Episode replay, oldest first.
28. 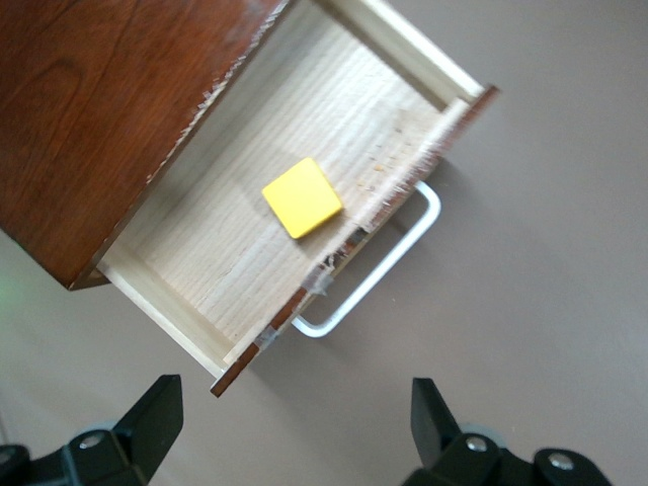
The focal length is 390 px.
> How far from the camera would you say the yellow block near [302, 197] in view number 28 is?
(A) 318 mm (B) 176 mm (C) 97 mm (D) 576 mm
A
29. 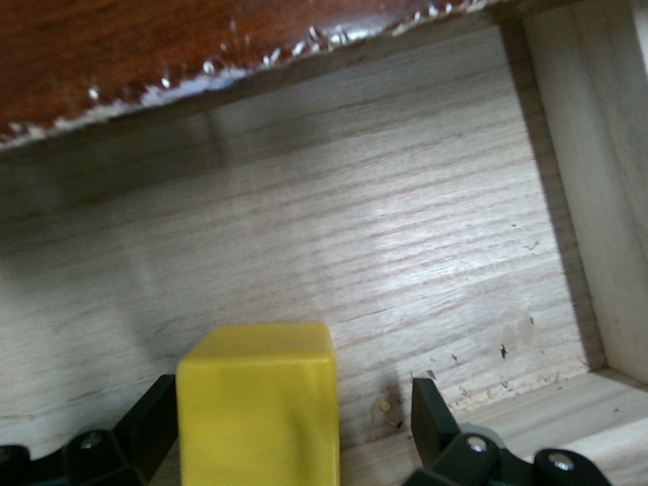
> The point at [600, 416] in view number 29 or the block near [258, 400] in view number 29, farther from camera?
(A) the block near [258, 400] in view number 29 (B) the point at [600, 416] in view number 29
B
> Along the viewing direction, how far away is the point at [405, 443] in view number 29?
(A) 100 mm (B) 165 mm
B
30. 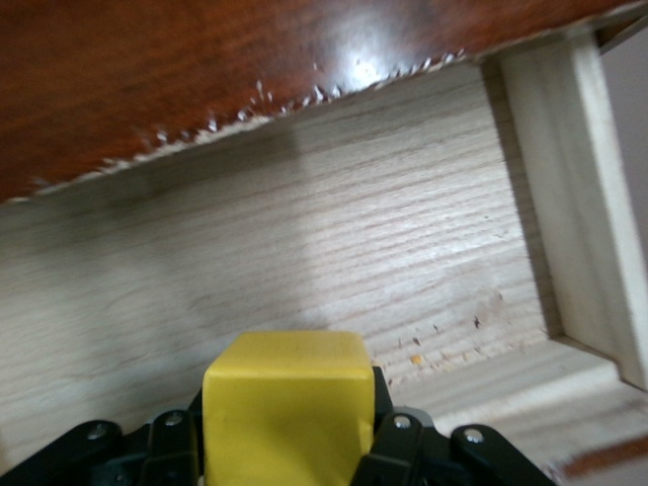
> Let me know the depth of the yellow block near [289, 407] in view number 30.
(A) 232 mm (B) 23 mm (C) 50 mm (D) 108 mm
D
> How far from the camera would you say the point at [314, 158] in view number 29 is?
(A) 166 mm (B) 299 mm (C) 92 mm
A
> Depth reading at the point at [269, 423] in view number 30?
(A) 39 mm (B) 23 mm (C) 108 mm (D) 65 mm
C
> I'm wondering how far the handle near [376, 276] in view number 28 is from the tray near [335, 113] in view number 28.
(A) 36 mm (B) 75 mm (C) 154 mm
C
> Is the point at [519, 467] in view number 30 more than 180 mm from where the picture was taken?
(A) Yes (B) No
B
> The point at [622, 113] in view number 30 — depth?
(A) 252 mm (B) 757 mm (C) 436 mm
A
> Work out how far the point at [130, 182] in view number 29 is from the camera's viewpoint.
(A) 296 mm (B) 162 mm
B
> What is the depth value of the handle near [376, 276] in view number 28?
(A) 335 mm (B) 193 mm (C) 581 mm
A
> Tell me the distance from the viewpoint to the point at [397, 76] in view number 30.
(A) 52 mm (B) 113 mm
B
